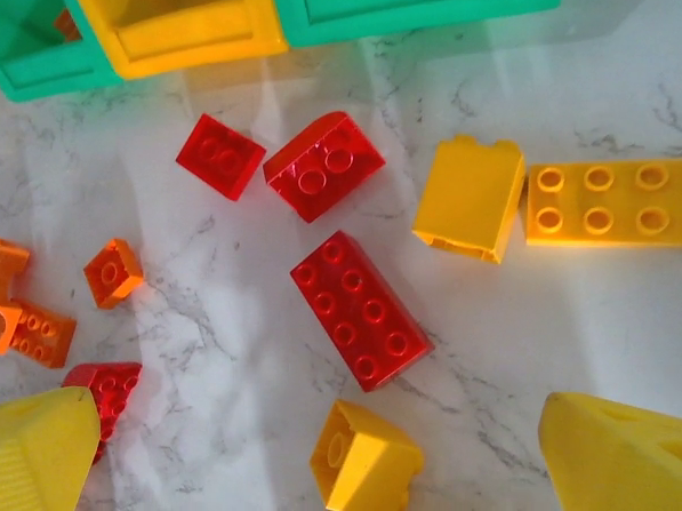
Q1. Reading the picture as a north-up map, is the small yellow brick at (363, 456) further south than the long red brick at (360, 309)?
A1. yes

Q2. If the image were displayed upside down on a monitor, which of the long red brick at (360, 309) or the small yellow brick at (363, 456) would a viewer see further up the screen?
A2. the small yellow brick

